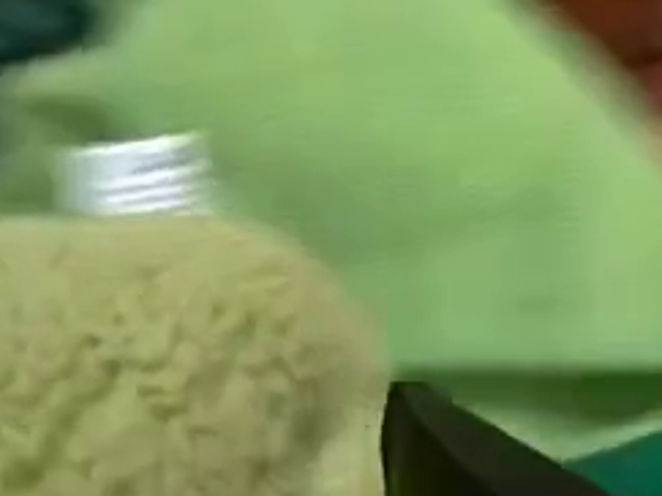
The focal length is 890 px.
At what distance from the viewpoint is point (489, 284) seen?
17.1 centimetres

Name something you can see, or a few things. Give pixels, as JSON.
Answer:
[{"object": "fluffy towel", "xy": [224, 456]}]

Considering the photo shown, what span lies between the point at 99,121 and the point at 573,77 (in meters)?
0.097

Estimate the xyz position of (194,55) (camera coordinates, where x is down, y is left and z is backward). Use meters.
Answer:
(-0.042, 0.030, -0.190)

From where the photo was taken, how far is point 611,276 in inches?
6.72

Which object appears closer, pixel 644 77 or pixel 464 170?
pixel 464 170

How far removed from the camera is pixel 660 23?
234 mm

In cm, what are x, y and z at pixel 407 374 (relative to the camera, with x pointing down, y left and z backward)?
(2.3, -1.3, -16.5)

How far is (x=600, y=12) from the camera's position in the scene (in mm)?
238

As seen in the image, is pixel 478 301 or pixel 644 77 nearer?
pixel 478 301

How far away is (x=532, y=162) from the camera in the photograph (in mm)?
179

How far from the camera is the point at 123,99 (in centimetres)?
18.5

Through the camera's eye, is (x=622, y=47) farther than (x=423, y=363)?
Yes

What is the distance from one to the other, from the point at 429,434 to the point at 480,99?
108mm

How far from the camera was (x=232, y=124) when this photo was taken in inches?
7.23

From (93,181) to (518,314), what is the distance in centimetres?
8.7

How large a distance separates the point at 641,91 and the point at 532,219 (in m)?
0.085

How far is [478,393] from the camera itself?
166mm
